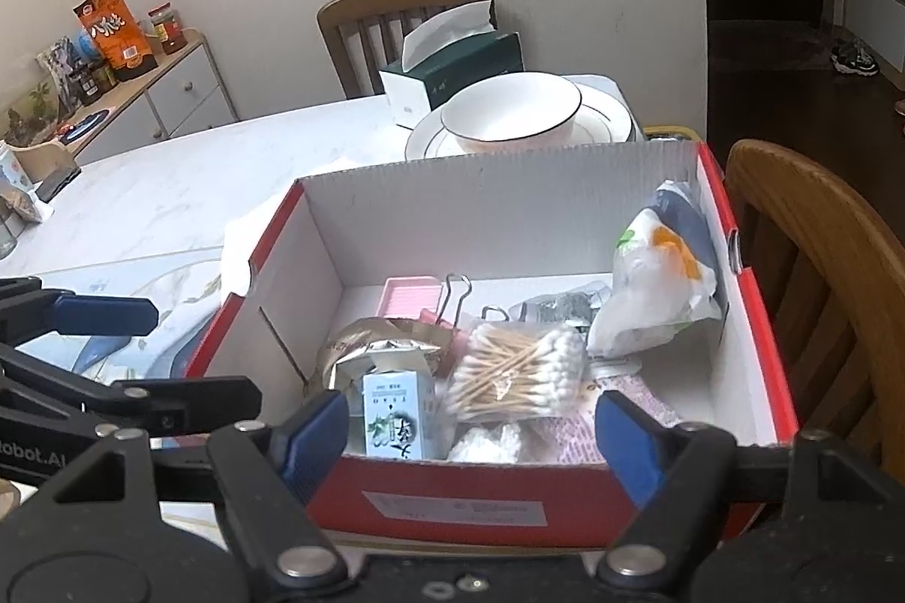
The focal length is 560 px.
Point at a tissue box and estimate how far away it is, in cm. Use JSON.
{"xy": [430, 84], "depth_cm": 56.4}
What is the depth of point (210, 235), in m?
0.56
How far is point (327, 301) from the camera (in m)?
0.42
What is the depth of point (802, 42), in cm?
226.5
